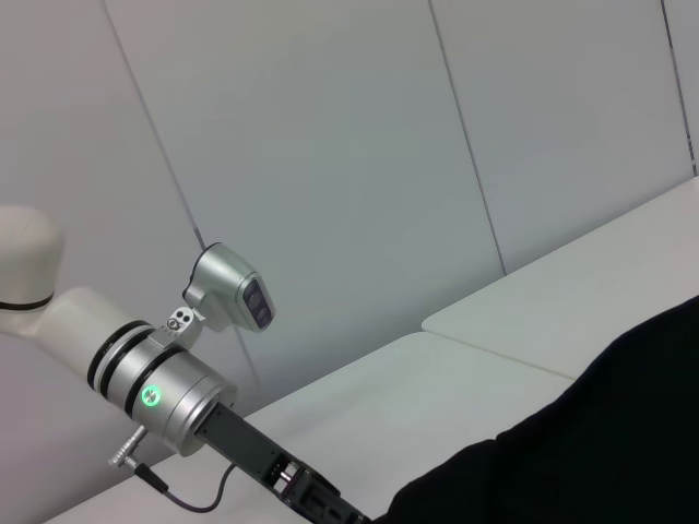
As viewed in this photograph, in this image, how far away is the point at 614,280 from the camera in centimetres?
80.8

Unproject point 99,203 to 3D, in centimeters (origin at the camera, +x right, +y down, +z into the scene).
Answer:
(-28.7, -6.8, 74.6)

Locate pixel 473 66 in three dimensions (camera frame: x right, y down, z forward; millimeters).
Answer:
(158, -268, 898)

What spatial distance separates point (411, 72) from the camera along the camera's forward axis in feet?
2.840

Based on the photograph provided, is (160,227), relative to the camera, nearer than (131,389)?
No

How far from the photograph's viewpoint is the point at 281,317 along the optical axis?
850 mm

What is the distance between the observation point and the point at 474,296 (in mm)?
912

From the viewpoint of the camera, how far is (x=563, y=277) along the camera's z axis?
0.871m

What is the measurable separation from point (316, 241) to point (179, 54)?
274 millimetres

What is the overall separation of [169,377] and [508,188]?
24.56 inches

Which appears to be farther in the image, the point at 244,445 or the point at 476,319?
the point at 476,319

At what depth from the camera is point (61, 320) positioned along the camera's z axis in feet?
1.576

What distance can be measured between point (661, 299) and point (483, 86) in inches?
14.73

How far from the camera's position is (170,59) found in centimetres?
75.0

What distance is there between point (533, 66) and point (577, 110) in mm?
101

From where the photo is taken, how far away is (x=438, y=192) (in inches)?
35.79

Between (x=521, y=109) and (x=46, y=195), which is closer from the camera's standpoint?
(x=46, y=195)
